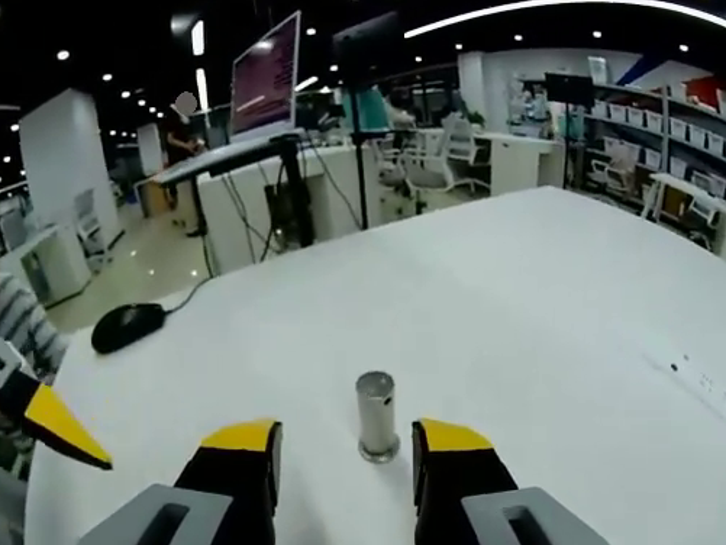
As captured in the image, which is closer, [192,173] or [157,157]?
[192,173]

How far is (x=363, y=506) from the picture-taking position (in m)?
0.14

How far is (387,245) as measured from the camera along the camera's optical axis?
45.1cm

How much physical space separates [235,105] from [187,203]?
3012mm

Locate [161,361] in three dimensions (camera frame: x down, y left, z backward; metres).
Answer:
(0.088, 0.201, -0.252)

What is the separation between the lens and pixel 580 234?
1.499 ft

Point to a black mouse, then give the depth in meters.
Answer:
[128, 325], 0.280 meters

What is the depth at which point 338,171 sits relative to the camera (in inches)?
76.14

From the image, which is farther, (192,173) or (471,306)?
(192,173)

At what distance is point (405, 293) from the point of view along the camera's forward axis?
1.092 ft

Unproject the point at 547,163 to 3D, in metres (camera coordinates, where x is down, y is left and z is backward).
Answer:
(-1.318, -2.213, -3.035)

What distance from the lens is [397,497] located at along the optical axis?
0.457 ft

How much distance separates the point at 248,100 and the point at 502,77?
5900 mm

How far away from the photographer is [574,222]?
509mm

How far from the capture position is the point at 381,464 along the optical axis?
160 millimetres

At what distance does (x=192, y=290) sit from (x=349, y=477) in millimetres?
334

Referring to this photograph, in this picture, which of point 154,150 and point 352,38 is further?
point 154,150

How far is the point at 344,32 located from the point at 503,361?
1.97 meters
